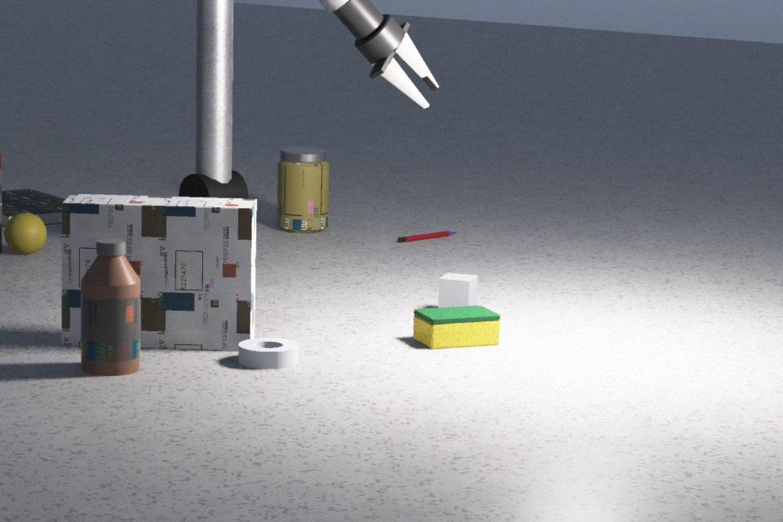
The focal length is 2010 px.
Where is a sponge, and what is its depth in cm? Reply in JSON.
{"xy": [456, 327], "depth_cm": 225.6}
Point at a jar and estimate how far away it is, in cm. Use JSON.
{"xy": [303, 190], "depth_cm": 293.5}
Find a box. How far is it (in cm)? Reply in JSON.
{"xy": [170, 265], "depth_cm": 219.8}
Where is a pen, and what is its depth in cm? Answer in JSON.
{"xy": [425, 236], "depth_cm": 292.9}
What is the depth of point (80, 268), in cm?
219.9
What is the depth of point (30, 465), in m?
1.77
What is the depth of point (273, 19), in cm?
721.3
